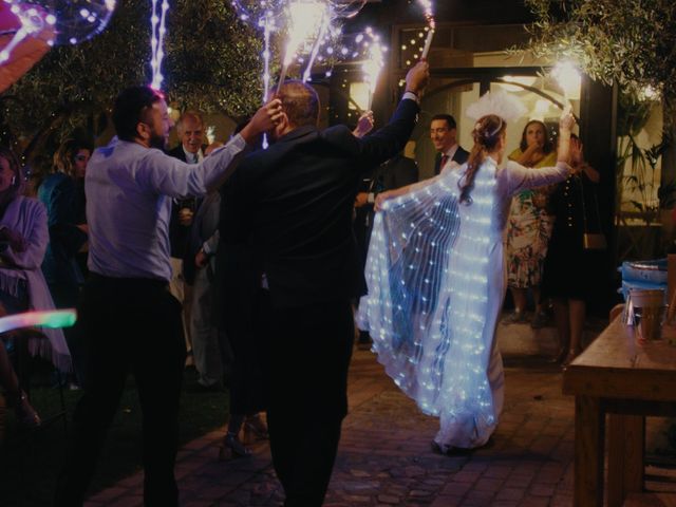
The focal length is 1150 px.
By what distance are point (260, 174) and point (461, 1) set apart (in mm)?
9496

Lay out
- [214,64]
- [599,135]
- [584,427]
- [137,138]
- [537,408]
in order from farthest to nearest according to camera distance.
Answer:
[599,135], [214,64], [537,408], [137,138], [584,427]

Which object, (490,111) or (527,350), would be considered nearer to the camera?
(490,111)

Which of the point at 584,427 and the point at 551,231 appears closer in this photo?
the point at 584,427

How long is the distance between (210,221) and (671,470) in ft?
10.5

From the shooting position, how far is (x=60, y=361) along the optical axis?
26.7 ft

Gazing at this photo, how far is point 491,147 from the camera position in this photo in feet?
24.4

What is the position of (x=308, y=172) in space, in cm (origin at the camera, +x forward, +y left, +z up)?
(494, 13, 35)

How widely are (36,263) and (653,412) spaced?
5.58 m

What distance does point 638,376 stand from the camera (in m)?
3.70

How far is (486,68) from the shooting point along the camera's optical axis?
551 inches

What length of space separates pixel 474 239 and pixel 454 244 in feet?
0.63

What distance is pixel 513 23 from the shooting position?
1374 cm

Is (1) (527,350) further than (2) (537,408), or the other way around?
(1) (527,350)

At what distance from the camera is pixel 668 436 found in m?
7.42

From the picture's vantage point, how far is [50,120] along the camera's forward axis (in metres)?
10.7

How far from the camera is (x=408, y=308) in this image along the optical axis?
8.02 meters

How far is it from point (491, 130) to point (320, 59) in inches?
210

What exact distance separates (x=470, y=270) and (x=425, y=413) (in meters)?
1.06

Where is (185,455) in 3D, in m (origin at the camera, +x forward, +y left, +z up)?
(7.18, 0.95, -1.27)

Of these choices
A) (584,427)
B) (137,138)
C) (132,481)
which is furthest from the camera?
(132,481)

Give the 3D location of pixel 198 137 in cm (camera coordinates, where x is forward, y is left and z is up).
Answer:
(962, 117, 97)

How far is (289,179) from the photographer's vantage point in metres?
4.93
